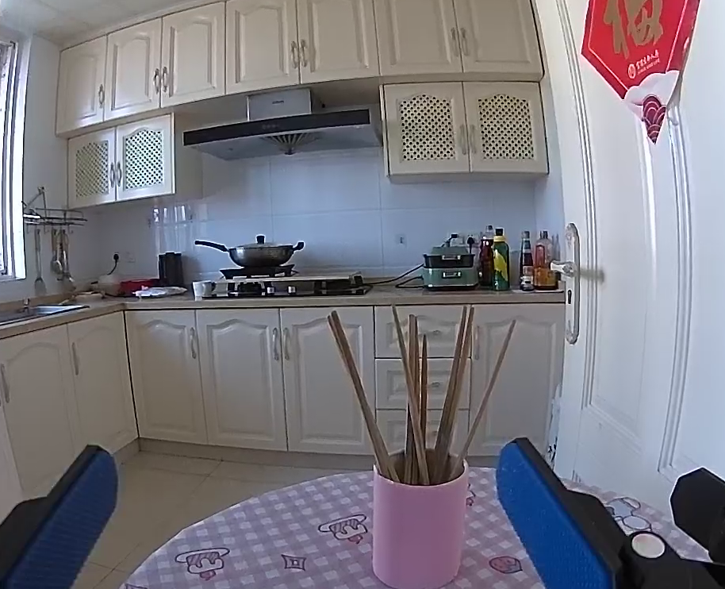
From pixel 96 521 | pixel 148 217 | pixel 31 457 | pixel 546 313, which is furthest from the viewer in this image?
pixel 148 217

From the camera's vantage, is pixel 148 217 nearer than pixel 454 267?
No

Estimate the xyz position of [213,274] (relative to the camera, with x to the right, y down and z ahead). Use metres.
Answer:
(-0.820, -0.116, 2.630)

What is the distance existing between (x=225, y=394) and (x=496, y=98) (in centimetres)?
185.2

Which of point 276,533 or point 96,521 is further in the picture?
point 276,533

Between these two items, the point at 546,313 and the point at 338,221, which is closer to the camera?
the point at 546,313

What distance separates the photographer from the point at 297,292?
86.05 inches

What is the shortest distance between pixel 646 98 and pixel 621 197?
0.627ft

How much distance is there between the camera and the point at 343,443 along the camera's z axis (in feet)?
6.889

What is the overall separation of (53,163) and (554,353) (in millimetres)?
2729

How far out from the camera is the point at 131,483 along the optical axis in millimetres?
1859

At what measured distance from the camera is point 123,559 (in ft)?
4.305

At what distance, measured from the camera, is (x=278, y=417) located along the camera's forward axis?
212.2cm

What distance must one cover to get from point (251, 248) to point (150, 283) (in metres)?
0.722

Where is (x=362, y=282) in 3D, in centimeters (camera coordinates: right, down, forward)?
(0.3, -6.3, 249.7)

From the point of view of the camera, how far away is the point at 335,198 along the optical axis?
2.516 meters

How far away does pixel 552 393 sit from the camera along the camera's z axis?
6.359 ft

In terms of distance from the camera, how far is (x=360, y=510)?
1.674 feet

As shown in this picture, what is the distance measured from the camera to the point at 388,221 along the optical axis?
2494 millimetres

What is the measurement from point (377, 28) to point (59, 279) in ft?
6.980

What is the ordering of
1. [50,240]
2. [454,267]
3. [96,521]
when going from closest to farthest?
[96,521], [454,267], [50,240]

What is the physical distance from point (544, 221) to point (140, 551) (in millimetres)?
2201

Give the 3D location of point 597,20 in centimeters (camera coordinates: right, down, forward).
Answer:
(43.9, -49.2, 71.3)
